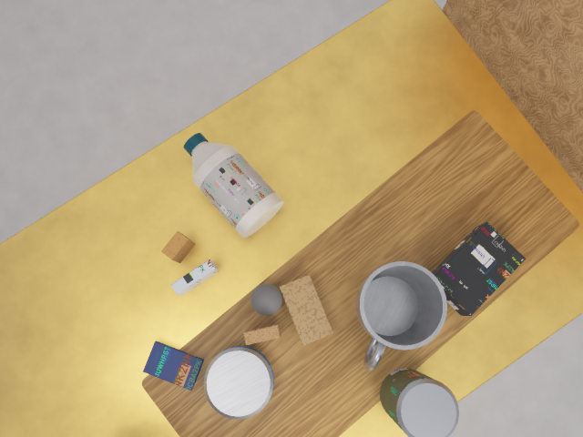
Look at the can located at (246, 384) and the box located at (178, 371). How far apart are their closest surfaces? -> about 0.4 inches
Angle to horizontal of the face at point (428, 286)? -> about 88°
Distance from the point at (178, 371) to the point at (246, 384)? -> about 3.7 inches
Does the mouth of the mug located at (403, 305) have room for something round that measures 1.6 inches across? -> yes
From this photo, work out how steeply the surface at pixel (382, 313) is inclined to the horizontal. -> about 0°
